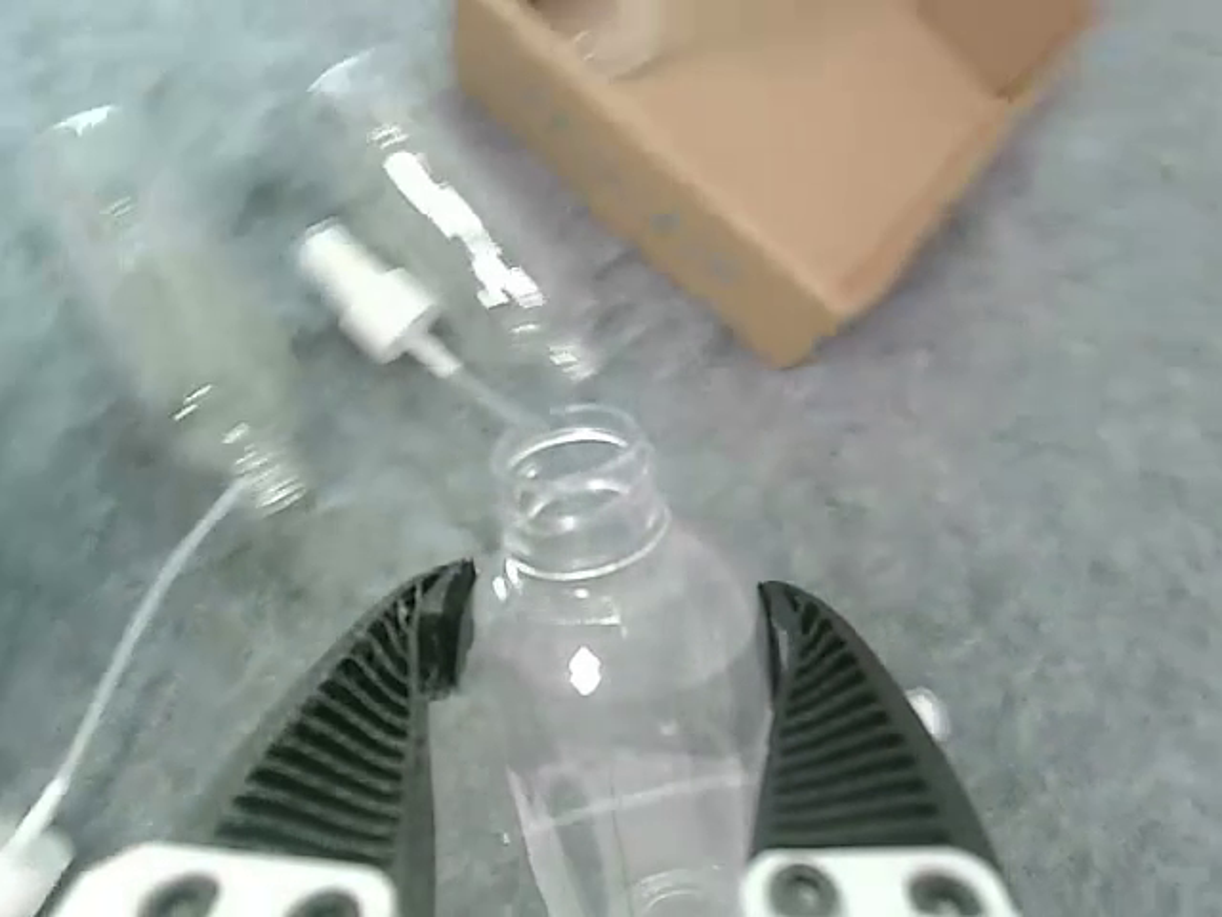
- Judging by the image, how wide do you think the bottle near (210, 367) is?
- Around 41 millimeters across.
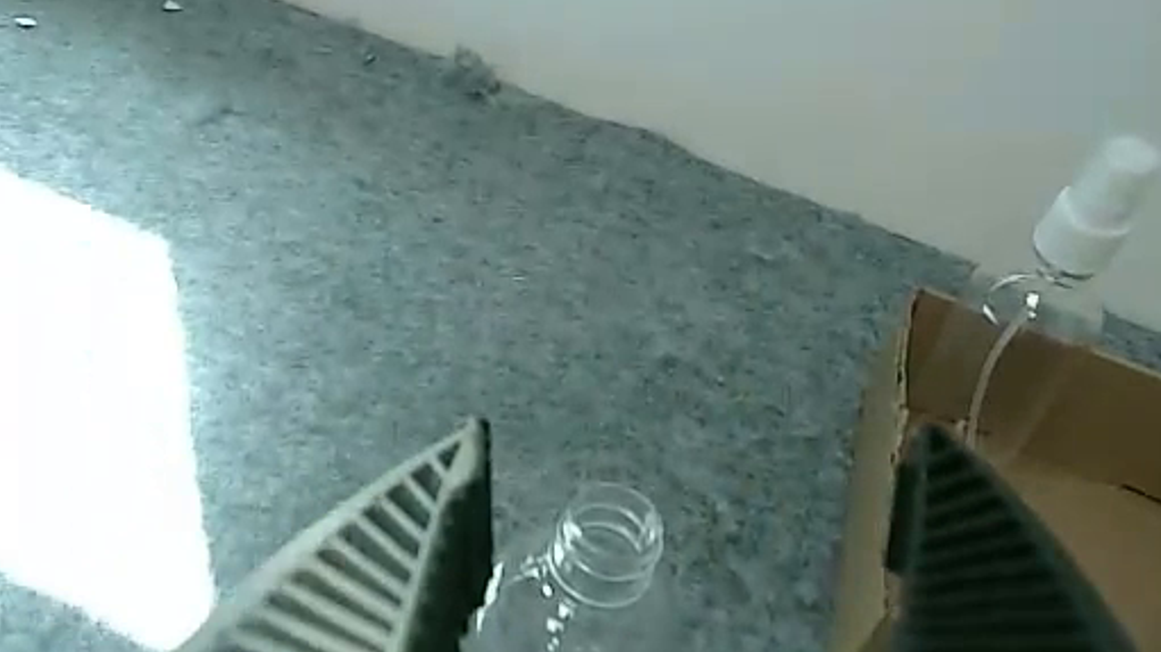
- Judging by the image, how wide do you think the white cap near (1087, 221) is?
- Around 20 millimeters across.
